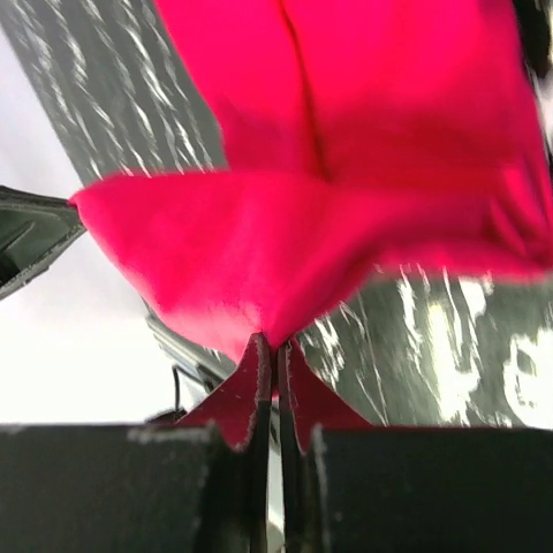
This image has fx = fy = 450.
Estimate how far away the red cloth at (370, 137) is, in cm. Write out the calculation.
Actual size ≈ 23.5 cm
Edge pixels: (78, 207), (534, 98)
Size in the image = √((534 − 78)² + (207 − 98)²) = 469 px
Distance = focal length × actual size / size in the image = 450 × 23.5 / 469 = 22.5 cm
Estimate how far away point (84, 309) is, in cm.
84.6
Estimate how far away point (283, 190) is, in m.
0.198
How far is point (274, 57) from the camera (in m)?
0.247
